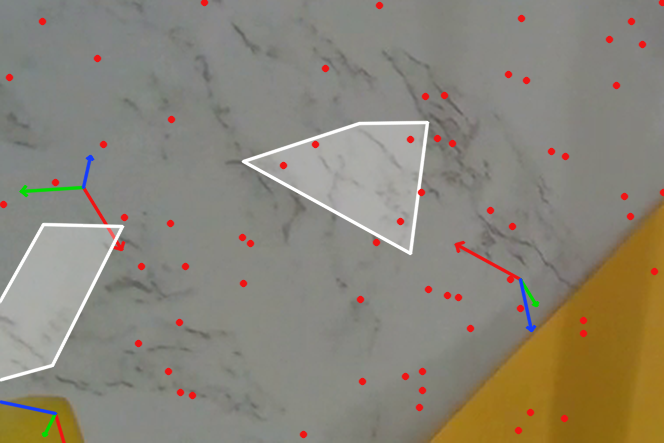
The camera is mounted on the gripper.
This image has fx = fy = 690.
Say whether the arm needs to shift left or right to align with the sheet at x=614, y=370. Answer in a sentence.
To grasp the sheet at x=614, y=370, the jaws have to slide right.

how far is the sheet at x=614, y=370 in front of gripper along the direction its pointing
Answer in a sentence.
Measured along the approach axis, the fingertips are short of the sheet at x=614, y=370 by 11.9 centimeters.

